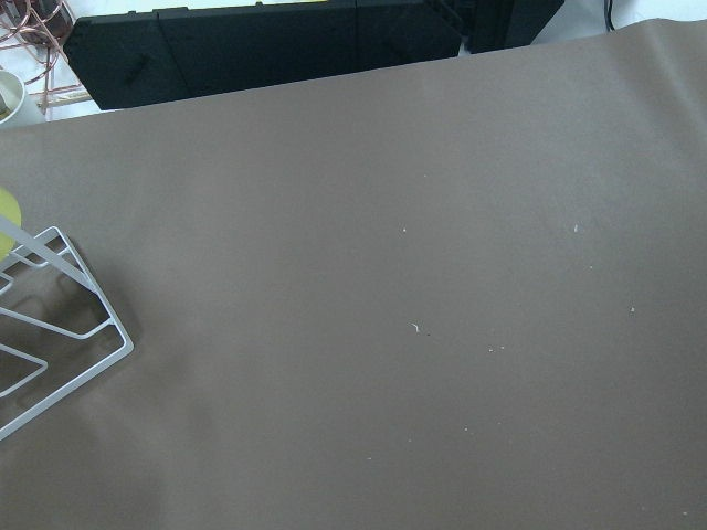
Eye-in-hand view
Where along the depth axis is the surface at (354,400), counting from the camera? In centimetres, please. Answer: Approximately 39.1 cm.
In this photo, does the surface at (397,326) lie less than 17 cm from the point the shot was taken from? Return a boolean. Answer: false
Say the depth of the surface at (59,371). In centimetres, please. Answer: Estimated at 39.9 cm.
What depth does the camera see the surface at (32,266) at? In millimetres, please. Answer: Close to 417 mm.
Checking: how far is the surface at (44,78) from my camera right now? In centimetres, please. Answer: The surface at (44,78) sits about 61.7 cm away.
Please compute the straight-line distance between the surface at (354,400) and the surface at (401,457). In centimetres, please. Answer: Straight line: 5.4 cm.
